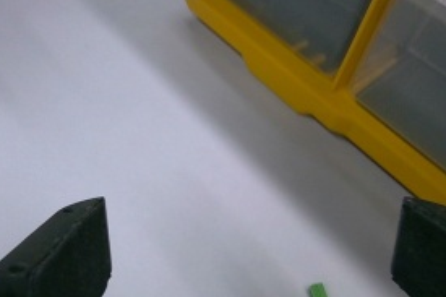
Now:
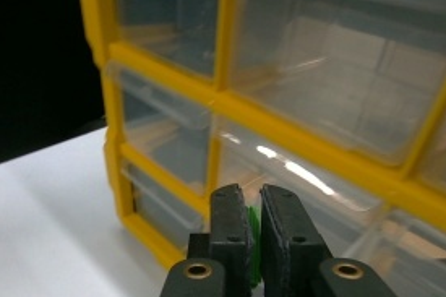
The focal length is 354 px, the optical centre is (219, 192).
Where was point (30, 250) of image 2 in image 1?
[49, 37]
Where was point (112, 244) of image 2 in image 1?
[175, 39]
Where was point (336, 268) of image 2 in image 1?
on the gripper
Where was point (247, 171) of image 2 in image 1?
out of view
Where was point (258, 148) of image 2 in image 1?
out of view
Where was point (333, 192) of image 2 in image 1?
moved
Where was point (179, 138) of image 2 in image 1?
out of view
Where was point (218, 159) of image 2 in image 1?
out of view
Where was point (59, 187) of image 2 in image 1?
out of view
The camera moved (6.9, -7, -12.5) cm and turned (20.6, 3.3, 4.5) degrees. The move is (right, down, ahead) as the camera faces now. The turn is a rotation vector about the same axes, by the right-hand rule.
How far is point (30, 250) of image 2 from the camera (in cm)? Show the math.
Match in image 1: (49, 37)
Lens distortion: small
Corrected for the turn = (49, 37) rotated by (-20.6, -3.3, -4.5) degrees = (31, 184)
Shift in y = 184 - 250 = -66 px
Pixels from centre = 184 - 192 = -8 px
Depth = (focal length * move down - pixels from centre * move ahead) / shift = (354 * (-7) - (-8) * (-12.5)) / (-66) = (-2478 - 100) / (-66) = -2578 / (-66) = 39.1 cm
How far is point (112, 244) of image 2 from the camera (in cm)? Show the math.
Match in image 1: (175, 39)
Lens distortion: small
Corrected for the turn = (175, 39) rotated by (-20.6, -3.3, -4.5) degrees = (152, 178)
Shift in y = 178 - 244 = -66 px
Pixels from centre = 178 - 192 = -14 px
Depth = (focal length * move down - pixels from centre * move ahead) / shift = (354 * (-7) - (-14) * (-12.5)) / (-66) = (-2478 - 175) / (-66) = -2653 / (-66) = 40.2 cm
